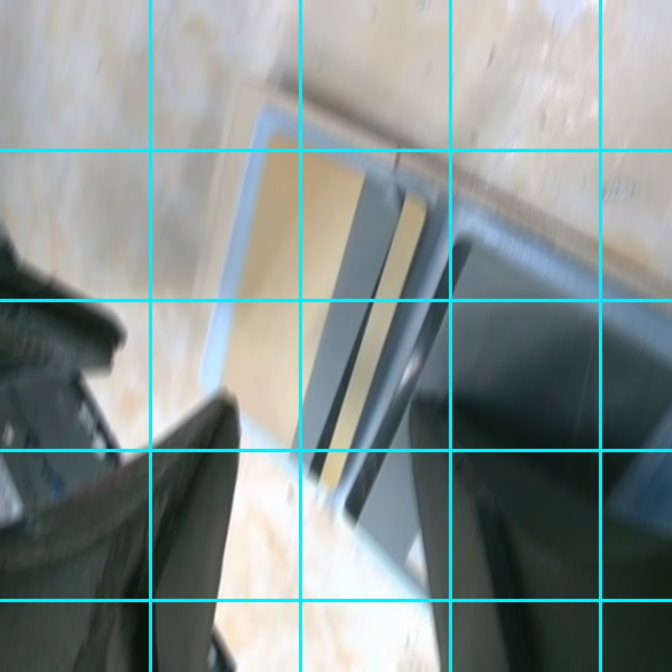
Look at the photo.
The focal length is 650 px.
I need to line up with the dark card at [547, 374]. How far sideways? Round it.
Right 5 cm.
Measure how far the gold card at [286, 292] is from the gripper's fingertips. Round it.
Roughly 4 cm.
